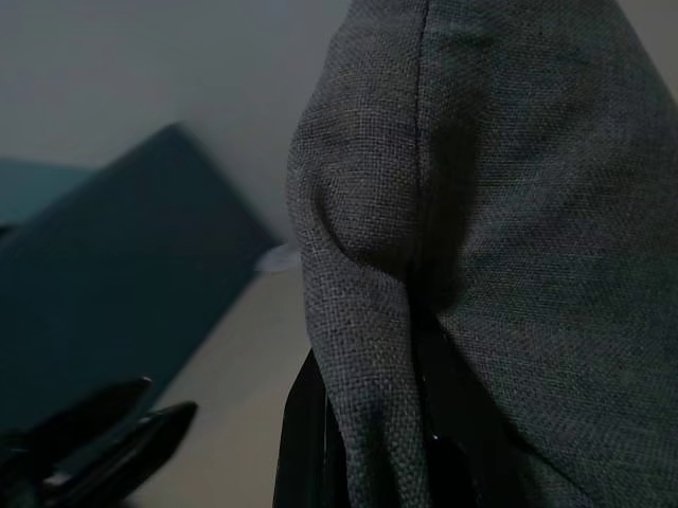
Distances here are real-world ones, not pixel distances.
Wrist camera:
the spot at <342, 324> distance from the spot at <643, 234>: 7 cm
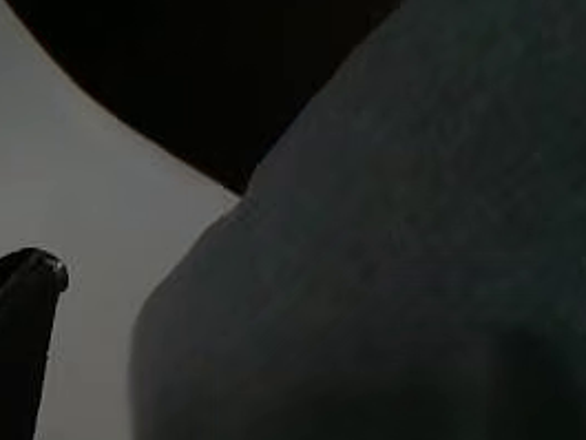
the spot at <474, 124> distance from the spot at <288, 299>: 6 cm
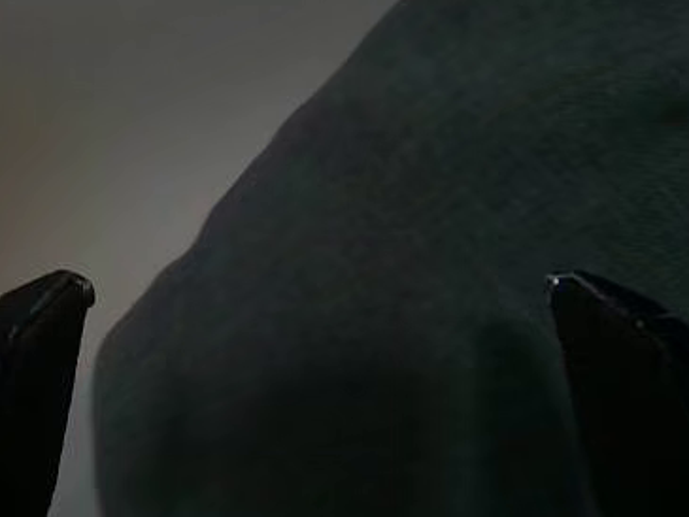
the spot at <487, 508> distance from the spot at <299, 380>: 4 cm
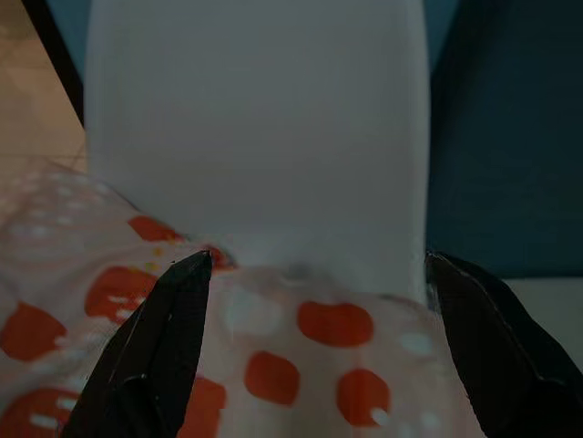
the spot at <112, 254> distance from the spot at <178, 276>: 28 cm
